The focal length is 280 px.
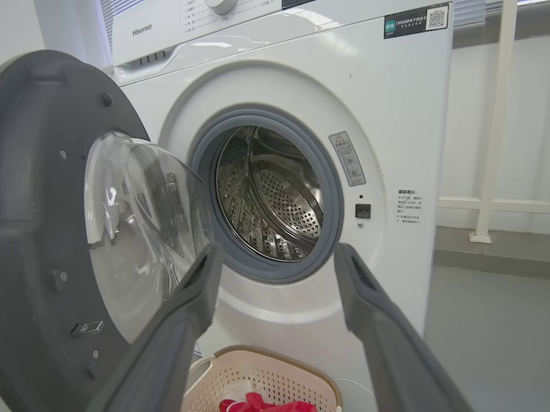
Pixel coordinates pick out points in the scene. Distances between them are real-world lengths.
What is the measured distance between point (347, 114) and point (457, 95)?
1.024 metres

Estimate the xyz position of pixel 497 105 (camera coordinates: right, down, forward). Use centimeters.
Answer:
(79.0, -35.7, 102.5)

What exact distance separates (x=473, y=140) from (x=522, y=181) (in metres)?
0.252

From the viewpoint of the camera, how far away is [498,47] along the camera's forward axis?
1057mm

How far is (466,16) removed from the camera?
106.4 centimetres

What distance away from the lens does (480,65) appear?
3.605 ft

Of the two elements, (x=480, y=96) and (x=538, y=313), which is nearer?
(x=538, y=313)

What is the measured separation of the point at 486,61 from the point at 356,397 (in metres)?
1.250

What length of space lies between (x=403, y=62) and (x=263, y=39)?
0.655ft

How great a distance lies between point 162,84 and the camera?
54.2 cm

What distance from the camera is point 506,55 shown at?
979 mm

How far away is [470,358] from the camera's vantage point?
69.7 centimetres

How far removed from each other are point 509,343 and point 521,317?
0.464ft

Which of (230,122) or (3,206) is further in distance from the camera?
(230,122)

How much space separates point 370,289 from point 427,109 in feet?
1.098

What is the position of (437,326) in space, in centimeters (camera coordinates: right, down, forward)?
(48.5, 35.9, 81.5)

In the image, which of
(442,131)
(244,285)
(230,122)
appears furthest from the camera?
(244,285)

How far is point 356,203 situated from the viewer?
0.437m

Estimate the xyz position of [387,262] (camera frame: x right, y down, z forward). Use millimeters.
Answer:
(166, 85, 418)

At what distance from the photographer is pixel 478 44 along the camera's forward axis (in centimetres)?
108.6

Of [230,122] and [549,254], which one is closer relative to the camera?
[230,122]

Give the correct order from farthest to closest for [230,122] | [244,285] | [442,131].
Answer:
[244,285], [230,122], [442,131]

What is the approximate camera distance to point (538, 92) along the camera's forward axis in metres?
1.047
